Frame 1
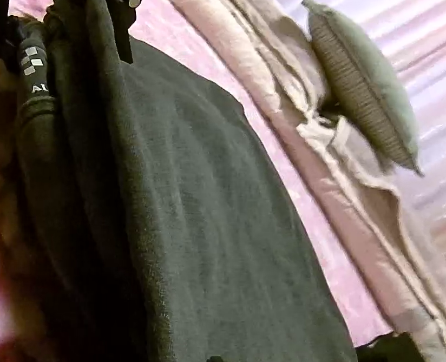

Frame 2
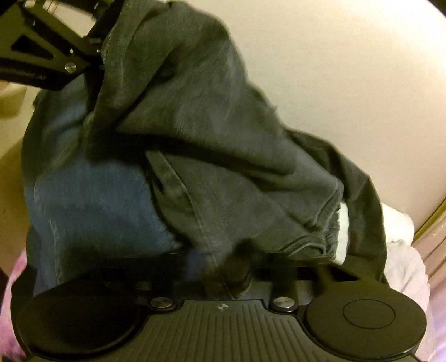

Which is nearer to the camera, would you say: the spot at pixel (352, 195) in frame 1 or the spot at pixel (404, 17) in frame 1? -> the spot at pixel (352, 195) in frame 1
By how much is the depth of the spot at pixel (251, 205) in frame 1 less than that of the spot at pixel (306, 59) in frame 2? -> 9.8 centimeters
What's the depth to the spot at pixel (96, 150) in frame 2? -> 15.9 centimeters
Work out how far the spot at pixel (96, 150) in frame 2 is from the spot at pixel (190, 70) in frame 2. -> 10.7 centimeters
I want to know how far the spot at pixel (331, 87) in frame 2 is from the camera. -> 41.0 centimeters
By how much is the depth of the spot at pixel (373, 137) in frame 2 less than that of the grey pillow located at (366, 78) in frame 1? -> 29.1 centimeters
